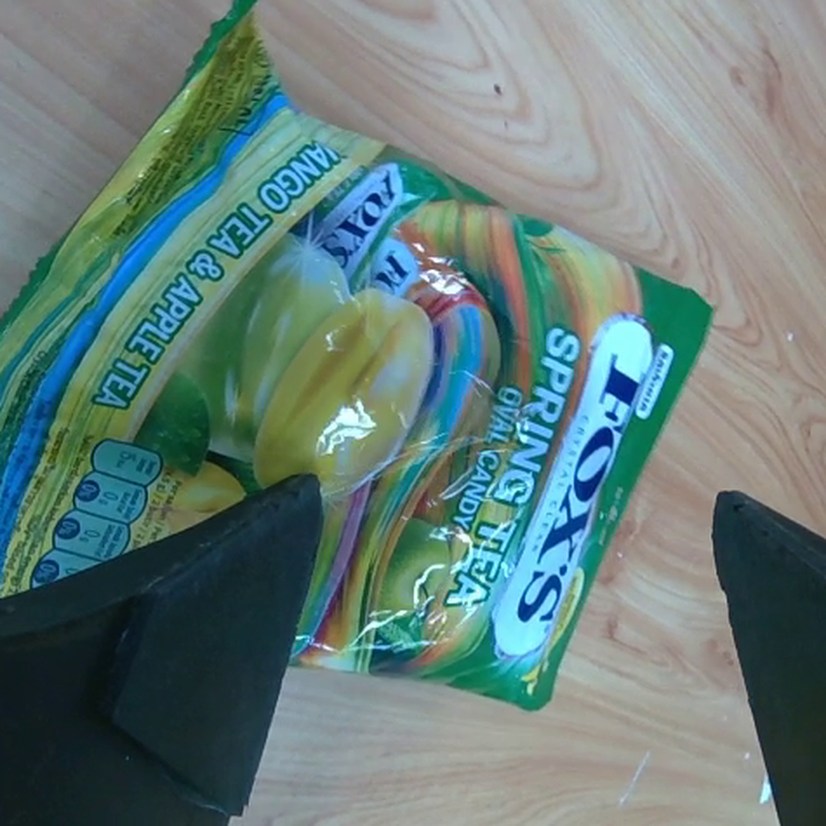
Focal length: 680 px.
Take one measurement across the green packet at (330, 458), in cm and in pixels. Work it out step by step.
True size ≈ 15.6 cm
Opposite edges: (43, 259), (572, 625)
Size in the image = √((572 − 43)² + (625 − 259)²) = 643 px
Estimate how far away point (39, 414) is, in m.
0.125
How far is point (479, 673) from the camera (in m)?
0.177
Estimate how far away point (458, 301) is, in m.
0.162
